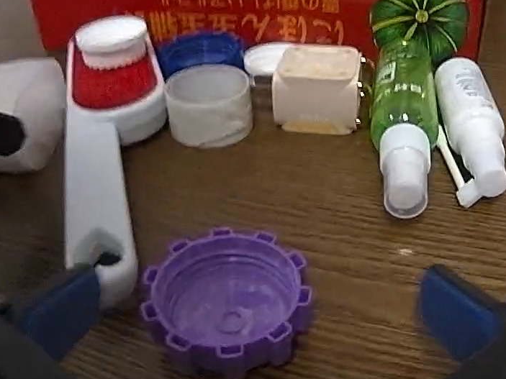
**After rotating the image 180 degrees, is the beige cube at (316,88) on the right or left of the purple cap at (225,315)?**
Left

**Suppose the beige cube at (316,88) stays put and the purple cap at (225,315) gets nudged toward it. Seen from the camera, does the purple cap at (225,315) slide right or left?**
Right

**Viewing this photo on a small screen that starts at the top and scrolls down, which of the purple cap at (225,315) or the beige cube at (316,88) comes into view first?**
The beige cube

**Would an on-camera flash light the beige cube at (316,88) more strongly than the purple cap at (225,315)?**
No

